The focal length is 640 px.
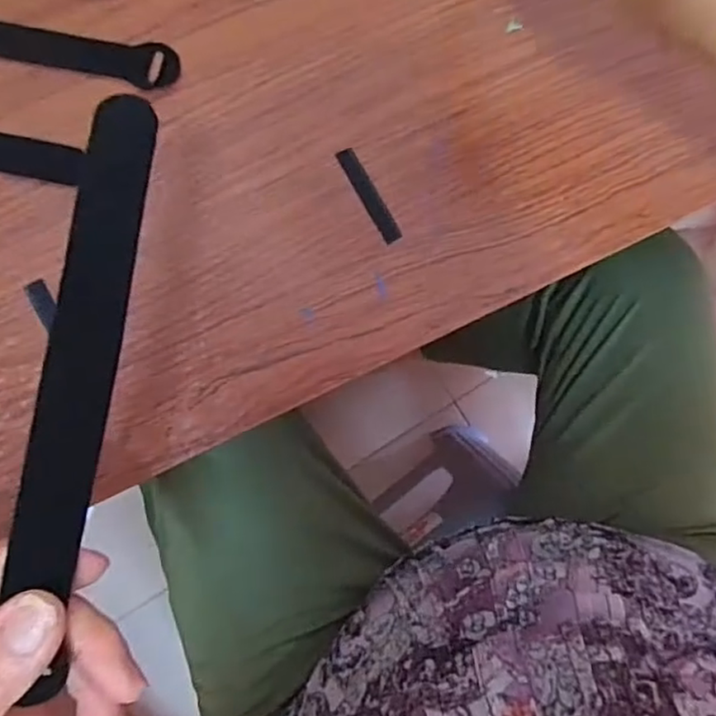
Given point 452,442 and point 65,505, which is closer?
point 65,505

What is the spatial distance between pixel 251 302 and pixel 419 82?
150 mm

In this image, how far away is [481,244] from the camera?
1.083 feet

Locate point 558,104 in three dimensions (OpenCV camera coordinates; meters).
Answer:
(0.109, -0.138, 0.340)

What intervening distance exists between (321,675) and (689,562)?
0.243m

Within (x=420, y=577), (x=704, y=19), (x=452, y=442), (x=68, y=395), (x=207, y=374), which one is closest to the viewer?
(x=68, y=395)

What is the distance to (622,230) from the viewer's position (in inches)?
13.41

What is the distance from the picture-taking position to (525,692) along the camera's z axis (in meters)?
0.267

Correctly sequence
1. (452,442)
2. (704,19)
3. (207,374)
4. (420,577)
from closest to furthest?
(704,19) < (207,374) < (420,577) < (452,442)

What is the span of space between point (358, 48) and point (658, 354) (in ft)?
0.974

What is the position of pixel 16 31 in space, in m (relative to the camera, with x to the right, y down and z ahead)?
(-0.179, -0.172, 0.332)

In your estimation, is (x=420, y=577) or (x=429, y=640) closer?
(x=429, y=640)

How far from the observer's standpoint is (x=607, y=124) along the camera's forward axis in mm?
343

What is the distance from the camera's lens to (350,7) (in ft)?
1.125

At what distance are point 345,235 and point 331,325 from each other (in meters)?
0.048

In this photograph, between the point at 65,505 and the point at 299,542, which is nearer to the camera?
the point at 65,505

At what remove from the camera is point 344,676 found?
14.27 inches

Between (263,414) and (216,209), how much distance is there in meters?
0.107

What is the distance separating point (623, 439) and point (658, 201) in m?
0.186

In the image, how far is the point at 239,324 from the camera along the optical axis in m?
0.321

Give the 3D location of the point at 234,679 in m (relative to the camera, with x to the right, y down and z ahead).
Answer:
(-0.075, 0.197, 0.398)

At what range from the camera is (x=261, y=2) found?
339 mm

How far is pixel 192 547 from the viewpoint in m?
0.392
